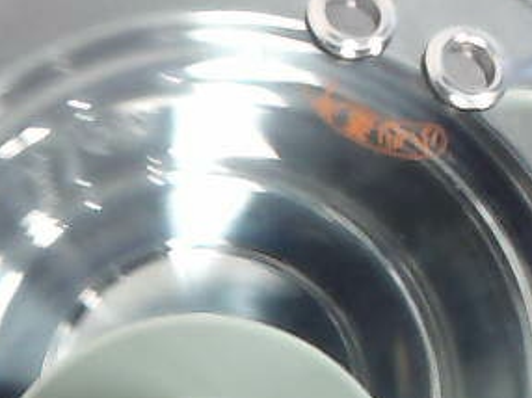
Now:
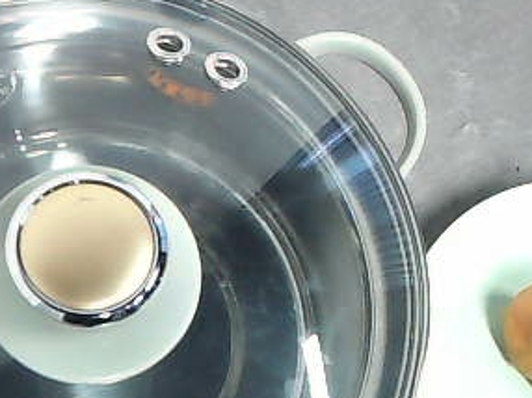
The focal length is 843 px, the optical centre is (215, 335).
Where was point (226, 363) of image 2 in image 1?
out of view
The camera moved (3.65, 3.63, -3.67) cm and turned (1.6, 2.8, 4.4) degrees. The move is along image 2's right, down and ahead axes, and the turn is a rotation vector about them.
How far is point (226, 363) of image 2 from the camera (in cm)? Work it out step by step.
Match in image 1: out of view, so can't triangulate
Depth: about 40.7 cm
